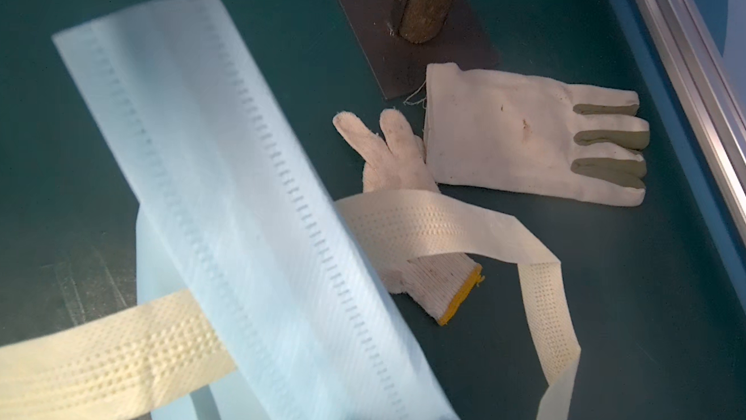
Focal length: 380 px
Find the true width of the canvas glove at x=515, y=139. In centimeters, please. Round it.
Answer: about 13 centimeters
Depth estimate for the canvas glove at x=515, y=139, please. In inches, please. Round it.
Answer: about 16 inches
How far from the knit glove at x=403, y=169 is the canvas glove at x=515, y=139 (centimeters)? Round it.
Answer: about 13 centimeters
